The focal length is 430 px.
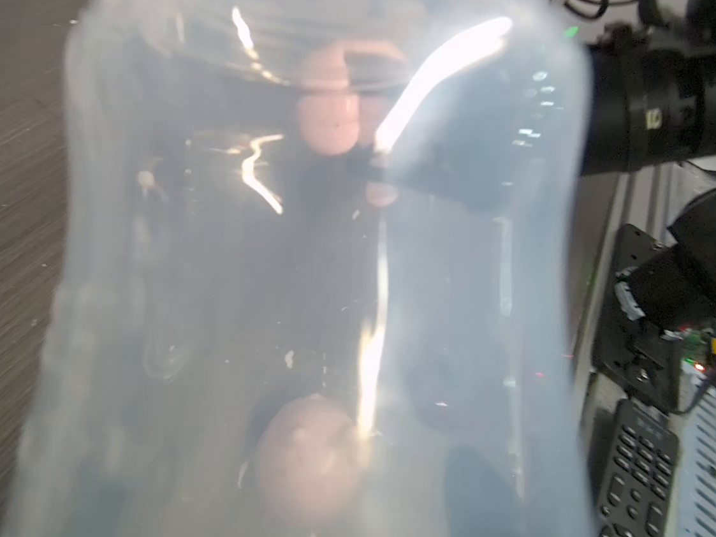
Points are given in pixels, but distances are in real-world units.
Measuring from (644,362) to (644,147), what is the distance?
0.283 meters

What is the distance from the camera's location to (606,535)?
33.0cm

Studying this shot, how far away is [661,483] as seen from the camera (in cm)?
36.5

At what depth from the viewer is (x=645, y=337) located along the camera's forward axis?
45.4cm

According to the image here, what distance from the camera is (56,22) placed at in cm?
40.5

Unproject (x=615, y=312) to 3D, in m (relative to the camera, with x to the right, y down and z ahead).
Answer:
(0.235, 0.035, 0.462)

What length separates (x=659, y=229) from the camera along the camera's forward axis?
0.565 m

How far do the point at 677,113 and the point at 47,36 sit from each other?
532 mm

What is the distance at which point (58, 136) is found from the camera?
0.338 m

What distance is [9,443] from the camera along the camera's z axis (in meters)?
0.230

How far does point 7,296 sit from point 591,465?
43.7 cm

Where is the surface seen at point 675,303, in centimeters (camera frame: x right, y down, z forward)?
(27.2, 2.5, 44.1)

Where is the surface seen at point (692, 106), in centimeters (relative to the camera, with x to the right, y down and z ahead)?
(13.6, -6.5, 20.1)

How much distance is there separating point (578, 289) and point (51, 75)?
56.2 cm

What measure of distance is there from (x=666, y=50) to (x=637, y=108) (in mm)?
23

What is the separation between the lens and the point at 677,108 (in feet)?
0.667

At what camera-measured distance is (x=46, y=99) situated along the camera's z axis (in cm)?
35.3

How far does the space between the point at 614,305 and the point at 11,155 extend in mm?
567
